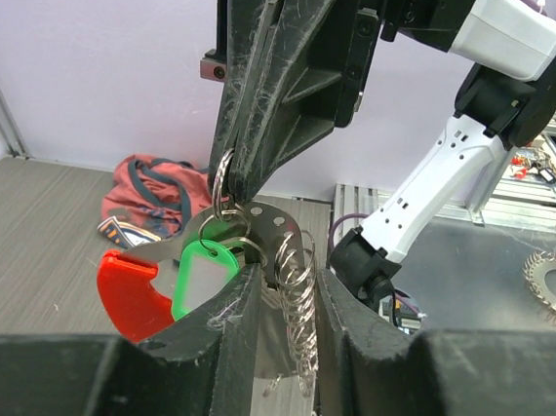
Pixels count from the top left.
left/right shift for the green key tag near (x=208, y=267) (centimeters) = 2.7 to the left
